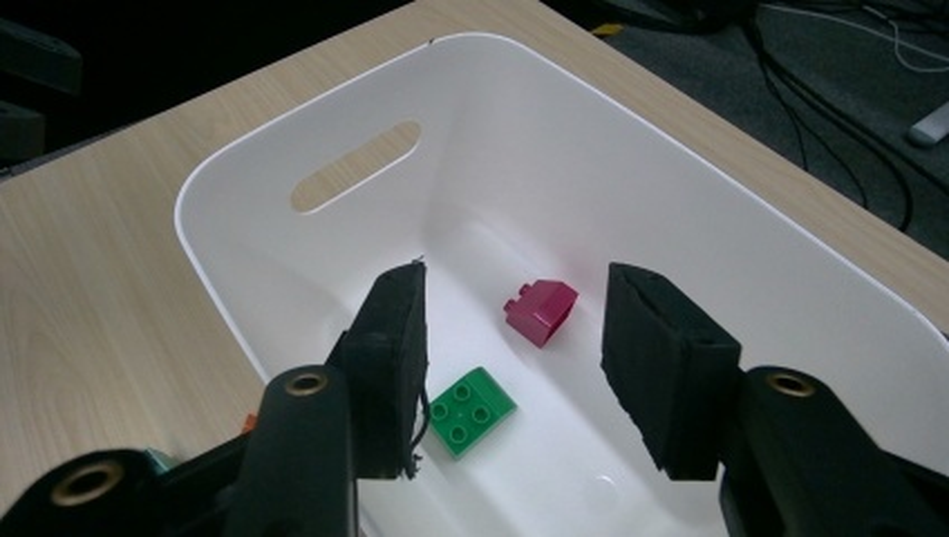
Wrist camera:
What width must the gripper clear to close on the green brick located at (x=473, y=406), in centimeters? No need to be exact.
4cm

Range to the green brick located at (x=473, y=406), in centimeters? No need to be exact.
27cm

